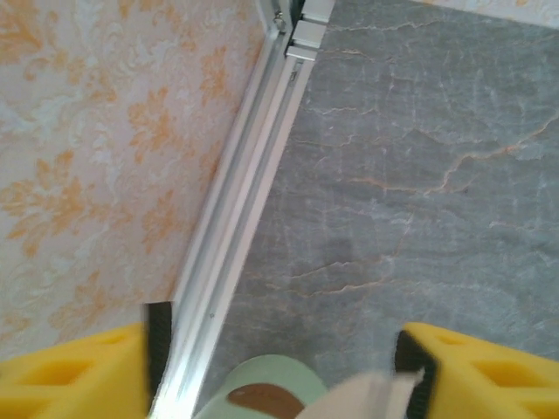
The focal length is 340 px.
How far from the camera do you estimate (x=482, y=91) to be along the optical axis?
0.991 feet

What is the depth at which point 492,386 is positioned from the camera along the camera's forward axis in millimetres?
61

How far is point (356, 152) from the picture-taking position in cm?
31.5

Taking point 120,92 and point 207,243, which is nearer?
point 120,92

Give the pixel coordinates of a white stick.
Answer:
(371,394)

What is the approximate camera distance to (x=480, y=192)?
11.55 inches

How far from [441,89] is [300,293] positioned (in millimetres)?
224

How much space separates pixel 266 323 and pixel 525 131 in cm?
28.1

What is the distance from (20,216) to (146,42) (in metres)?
0.127

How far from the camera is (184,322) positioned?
346 millimetres

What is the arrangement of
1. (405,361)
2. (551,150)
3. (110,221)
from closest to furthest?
1. (405,361)
2. (110,221)
3. (551,150)

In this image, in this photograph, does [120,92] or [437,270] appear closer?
[120,92]

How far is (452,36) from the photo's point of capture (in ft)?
1.023

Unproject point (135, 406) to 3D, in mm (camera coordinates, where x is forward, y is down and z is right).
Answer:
(78, 45, -32)

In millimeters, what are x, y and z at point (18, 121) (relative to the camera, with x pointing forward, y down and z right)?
(154, -40, -116)

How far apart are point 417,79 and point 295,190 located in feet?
0.496

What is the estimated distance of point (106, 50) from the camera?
18.8cm

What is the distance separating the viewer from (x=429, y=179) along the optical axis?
0.302 m

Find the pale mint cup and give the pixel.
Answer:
[262,397]
